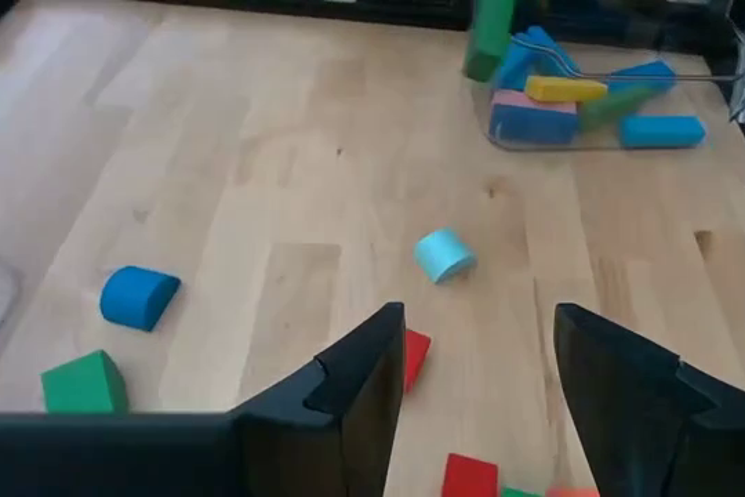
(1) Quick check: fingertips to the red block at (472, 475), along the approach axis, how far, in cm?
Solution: 8.9 centimetres along the approach axis.
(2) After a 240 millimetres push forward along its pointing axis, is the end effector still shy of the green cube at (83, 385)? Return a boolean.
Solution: False
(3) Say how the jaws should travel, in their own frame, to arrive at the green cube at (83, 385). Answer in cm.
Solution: Move the gripper 20.1 centimetres left, 9.3 centimetres down and 10.2 centimetres forward.
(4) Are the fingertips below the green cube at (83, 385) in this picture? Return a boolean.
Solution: False.
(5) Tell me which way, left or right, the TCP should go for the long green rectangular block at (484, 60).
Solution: Confirmed: right.
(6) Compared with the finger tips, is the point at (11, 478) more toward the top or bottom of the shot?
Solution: The point at (11, 478) is closer to the bottom edge than the finger tips.
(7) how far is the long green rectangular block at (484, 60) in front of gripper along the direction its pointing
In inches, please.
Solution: About 4.9 inches along the axis.
